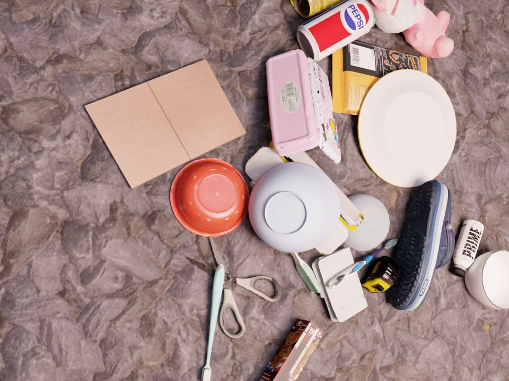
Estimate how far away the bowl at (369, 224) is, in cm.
88.3
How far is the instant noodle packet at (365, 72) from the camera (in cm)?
95.2
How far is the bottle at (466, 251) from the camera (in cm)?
96.8
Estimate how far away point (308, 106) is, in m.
0.792
